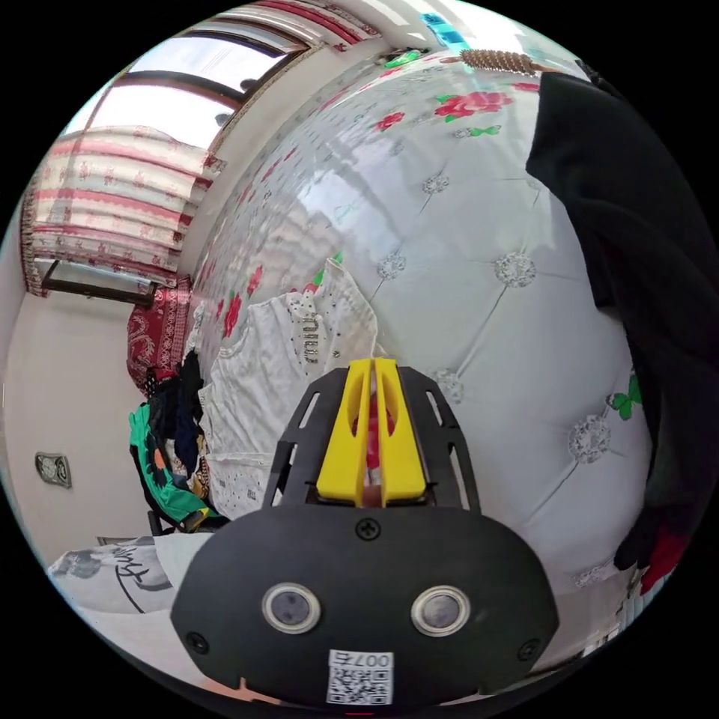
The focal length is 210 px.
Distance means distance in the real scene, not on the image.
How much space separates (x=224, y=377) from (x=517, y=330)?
26.83 inches

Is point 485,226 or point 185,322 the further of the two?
point 185,322

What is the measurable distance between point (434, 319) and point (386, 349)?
62 millimetres

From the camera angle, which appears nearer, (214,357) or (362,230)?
(362,230)

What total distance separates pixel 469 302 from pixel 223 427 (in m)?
0.667

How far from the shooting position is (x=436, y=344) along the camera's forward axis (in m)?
0.194

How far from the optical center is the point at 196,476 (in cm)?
68.9

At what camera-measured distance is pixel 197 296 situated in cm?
143.0

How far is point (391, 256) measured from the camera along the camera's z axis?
0.238m

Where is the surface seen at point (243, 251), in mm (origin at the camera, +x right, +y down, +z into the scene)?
(-447, -444, 663)

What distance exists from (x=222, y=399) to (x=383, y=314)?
1.862ft

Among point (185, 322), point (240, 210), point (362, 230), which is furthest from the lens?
point (185, 322)

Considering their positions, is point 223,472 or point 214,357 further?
point 214,357

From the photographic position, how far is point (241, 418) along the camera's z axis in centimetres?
45.2

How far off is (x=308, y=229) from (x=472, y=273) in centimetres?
35.1

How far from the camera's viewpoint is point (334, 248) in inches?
12.24

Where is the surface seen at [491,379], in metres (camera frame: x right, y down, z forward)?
(0.112, 0.010, 0.159)

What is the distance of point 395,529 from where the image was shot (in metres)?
0.044

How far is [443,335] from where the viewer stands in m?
0.190

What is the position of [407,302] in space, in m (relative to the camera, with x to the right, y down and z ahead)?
(0.051, -0.071, 0.219)

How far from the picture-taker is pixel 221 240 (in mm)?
1127

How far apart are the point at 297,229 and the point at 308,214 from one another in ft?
0.141

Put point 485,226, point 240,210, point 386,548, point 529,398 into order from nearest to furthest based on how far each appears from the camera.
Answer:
point 386,548 → point 529,398 → point 485,226 → point 240,210
